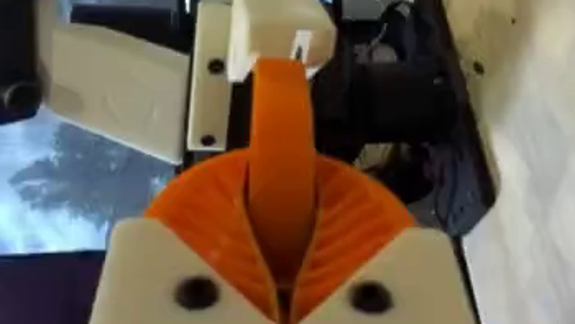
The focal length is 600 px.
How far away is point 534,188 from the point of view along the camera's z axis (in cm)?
34.4

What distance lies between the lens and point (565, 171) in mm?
314

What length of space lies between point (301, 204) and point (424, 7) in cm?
36.5

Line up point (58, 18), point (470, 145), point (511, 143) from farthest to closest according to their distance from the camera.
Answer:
1. point (470, 145)
2. point (511, 143)
3. point (58, 18)

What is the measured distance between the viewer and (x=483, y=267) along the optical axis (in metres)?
0.414

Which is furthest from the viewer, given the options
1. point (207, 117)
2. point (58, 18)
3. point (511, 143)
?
point (511, 143)

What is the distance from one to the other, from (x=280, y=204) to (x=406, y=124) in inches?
11.84

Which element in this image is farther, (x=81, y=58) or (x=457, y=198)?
(x=457, y=198)

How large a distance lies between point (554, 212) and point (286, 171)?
9.11 inches

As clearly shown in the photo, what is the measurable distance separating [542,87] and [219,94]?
0.178 meters

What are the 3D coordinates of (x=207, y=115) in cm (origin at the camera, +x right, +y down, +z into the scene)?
(-3.8, -2.2, 28.5)

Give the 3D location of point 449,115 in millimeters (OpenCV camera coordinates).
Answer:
(115, -33, 430)

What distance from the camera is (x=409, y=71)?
43.7cm

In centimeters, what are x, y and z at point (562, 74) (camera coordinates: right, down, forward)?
(14.1, -4.5, 31.1)

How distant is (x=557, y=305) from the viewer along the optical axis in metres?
0.329

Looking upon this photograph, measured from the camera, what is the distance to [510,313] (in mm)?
381

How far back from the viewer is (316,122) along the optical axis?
40.4 centimetres

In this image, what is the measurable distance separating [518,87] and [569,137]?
5.7cm

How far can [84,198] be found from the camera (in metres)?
2.100

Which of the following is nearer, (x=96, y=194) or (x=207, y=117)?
(x=207, y=117)

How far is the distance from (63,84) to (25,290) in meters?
1.558

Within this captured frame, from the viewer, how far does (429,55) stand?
0.459m
